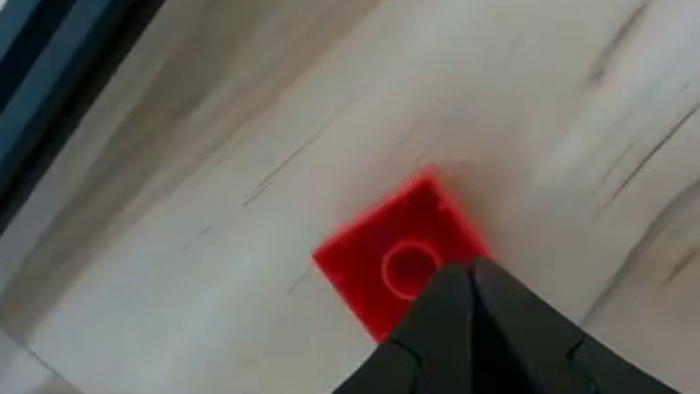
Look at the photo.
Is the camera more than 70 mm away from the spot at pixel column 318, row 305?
yes

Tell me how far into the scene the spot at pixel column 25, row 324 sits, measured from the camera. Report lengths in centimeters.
Estimated at 17.5 cm.

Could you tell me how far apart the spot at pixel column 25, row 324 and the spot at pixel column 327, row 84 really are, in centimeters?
Close to 10.8 cm.

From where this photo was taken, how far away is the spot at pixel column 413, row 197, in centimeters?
13.7 cm from the camera.

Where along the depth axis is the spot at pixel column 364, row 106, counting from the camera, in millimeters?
147 mm.

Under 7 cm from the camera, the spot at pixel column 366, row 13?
no

